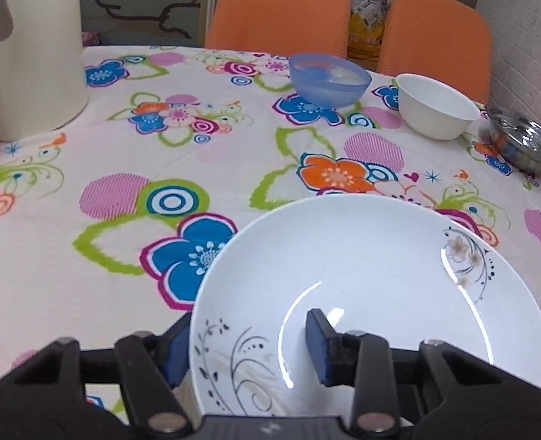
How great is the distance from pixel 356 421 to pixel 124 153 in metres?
0.300

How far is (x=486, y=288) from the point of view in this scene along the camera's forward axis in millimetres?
171

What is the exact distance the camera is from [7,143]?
0.957ft

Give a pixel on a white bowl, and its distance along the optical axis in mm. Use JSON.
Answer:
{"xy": [435, 113], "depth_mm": 358}

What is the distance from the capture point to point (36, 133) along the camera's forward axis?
303 millimetres

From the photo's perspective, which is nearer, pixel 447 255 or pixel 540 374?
pixel 540 374

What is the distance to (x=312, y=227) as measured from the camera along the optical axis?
7.09 inches

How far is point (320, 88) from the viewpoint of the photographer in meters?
0.371

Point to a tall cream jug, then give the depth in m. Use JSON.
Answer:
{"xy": [24, 24], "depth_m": 0.224}

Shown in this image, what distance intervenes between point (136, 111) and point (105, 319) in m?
0.245

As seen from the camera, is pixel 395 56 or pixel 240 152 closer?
pixel 240 152

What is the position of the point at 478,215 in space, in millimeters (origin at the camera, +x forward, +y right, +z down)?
(307, 203, -6)

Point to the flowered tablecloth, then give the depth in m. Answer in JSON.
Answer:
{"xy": [71, 163], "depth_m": 0.281}

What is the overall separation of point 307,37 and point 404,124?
56.7 centimetres

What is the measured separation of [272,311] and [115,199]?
166mm

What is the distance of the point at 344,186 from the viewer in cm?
30.3

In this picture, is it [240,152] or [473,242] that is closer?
[473,242]

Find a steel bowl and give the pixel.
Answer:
(528, 144)

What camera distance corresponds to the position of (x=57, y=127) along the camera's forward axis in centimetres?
31.7

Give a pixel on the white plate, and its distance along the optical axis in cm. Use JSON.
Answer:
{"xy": [373, 287], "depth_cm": 17.8}

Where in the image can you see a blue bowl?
[330,79]

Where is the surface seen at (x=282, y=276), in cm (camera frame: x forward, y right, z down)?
(16.7, 0.6, 2.7)

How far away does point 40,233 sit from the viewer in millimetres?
223
